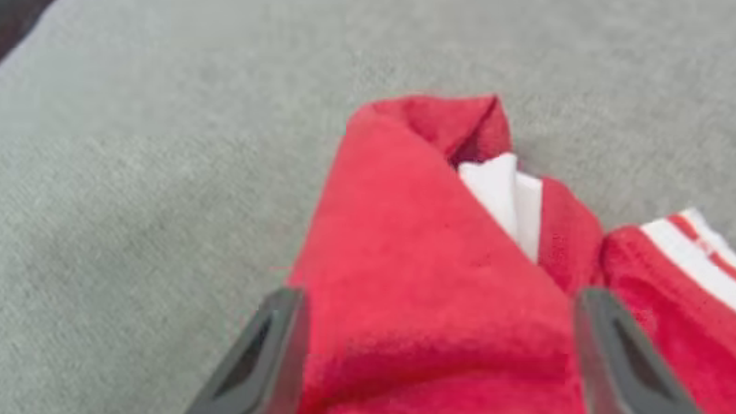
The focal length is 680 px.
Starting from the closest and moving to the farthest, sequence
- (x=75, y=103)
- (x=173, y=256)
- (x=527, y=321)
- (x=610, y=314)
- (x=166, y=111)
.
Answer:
(x=610, y=314), (x=527, y=321), (x=173, y=256), (x=166, y=111), (x=75, y=103)

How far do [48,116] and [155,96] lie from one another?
75 millimetres

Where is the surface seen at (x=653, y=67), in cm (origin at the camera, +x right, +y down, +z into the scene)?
(10.0, -4.9, 23.0)

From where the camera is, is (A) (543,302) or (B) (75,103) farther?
(B) (75,103)

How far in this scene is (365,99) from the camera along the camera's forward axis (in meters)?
0.276

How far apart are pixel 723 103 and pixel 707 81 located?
1.2 centimetres

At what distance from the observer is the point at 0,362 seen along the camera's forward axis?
276 mm

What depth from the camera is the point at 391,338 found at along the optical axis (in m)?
0.125

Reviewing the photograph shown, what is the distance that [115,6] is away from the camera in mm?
433

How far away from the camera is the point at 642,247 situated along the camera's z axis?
0.173m

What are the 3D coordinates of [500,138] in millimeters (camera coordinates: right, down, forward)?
(41, -21, 206)

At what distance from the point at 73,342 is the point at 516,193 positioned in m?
0.182

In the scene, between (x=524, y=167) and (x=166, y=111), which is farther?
(x=166, y=111)

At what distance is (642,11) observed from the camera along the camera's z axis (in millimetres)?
252

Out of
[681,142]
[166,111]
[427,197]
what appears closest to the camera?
[427,197]

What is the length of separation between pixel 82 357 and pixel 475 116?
17.0cm

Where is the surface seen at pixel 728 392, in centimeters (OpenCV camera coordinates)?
(8.2, 4.2, 14.2)

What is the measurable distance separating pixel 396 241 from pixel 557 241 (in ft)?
0.184

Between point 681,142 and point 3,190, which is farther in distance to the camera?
point 3,190

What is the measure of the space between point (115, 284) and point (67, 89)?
164mm

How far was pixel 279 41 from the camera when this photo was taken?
329 millimetres

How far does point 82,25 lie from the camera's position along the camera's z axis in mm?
436

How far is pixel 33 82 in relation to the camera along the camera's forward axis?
40.9 cm
